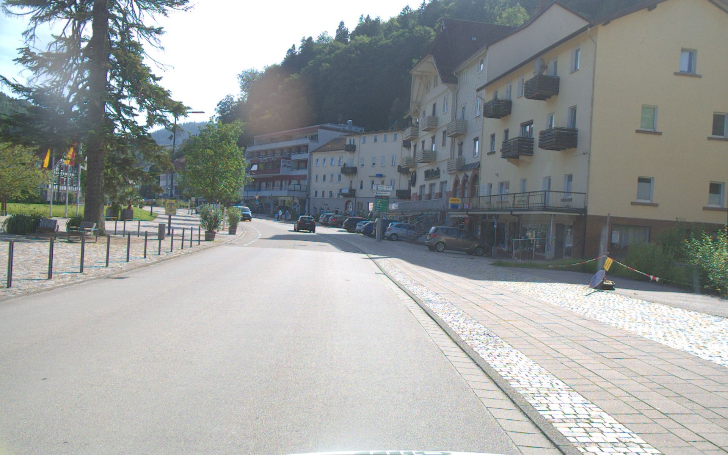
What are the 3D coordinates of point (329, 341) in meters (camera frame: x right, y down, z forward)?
(-0.54, 1.49, 8.12)

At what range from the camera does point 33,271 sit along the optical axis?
15077 mm

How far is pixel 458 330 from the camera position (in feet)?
30.9

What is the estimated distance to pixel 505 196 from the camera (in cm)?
3792

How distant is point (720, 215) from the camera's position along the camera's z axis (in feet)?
113

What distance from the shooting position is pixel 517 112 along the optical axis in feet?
140

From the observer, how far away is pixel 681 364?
7122mm

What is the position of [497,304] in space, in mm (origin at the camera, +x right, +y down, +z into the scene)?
(2605, 1580, 12545)

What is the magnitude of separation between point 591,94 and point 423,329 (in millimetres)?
27319

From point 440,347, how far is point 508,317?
324 centimetres

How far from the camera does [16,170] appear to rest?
119ft

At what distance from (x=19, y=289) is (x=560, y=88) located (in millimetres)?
31932

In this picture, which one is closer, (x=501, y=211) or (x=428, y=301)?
(x=428, y=301)

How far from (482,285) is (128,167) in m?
20.6

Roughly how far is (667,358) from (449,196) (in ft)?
166

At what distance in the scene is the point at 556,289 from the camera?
15996 millimetres

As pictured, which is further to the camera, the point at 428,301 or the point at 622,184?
the point at 622,184

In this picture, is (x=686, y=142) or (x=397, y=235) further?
(x=397, y=235)

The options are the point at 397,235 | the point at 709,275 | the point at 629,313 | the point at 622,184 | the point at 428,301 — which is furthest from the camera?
the point at 397,235

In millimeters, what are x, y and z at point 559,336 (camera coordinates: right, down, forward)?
(2731, 1548, 8800)

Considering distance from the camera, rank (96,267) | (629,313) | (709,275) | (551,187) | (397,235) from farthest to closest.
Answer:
(397,235)
(551,187)
(709,275)
(96,267)
(629,313)

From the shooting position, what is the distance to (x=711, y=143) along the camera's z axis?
34.1 metres

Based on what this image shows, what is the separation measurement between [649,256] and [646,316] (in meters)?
13.6
